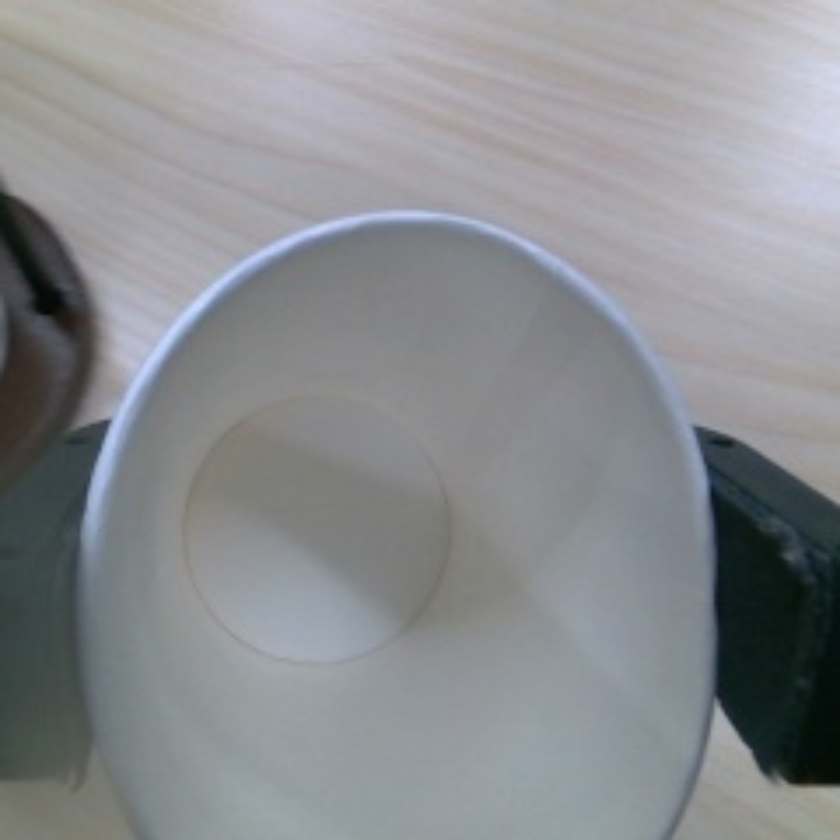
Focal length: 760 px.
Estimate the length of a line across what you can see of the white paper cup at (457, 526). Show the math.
Actual size: about 6.3 cm
Edges: (85, 526), (708, 526)
Size in the image = 708 - 85 = 623 px
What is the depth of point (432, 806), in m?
0.09
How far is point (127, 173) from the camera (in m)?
0.22
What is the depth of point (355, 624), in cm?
13.2
